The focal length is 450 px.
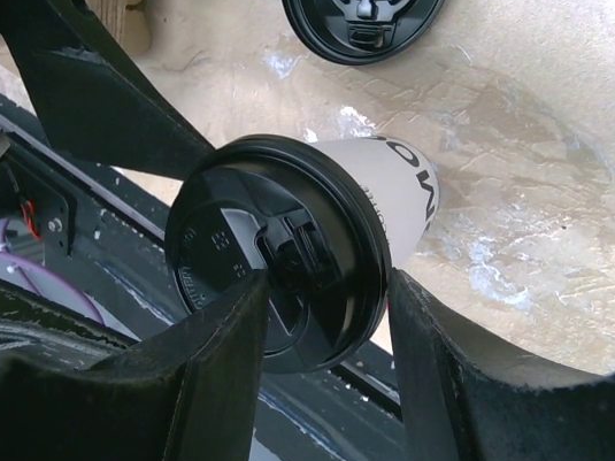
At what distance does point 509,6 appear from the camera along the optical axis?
0.639 feet

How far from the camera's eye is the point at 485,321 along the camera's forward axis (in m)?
0.247

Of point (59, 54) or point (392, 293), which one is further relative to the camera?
point (59, 54)

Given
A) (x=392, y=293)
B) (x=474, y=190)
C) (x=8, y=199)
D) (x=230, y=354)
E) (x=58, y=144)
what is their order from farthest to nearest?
(x=8, y=199), (x=474, y=190), (x=58, y=144), (x=392, y=293), (x=230, y=354)

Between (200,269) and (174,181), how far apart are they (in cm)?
20.7

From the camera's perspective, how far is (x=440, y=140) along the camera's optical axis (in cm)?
23.1

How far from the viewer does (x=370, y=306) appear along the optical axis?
5.85 inches

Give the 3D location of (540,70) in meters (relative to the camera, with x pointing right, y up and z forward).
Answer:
(0.105, 0.072, 0.195)

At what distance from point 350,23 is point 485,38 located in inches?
2.78

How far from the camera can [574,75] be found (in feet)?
0.619

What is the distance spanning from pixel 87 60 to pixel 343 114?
139mm

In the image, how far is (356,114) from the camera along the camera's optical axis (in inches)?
9.96

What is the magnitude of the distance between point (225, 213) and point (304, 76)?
141 millimetres

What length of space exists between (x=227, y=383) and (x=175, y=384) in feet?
0.099

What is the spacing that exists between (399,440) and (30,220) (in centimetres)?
42.6

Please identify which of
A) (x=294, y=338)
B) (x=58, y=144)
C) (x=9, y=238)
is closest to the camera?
(x=294, y=338)

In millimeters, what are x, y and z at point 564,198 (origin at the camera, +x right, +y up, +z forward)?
(121, 15, 205)

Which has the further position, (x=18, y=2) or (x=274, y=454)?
(x=274, y=454)

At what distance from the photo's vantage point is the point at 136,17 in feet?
1.012

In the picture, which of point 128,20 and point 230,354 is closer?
point 230,354

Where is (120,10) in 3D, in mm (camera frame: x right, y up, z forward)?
(-112, 131, 272)

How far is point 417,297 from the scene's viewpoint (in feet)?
0.367

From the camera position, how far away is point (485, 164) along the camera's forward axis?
22.2 centimetres
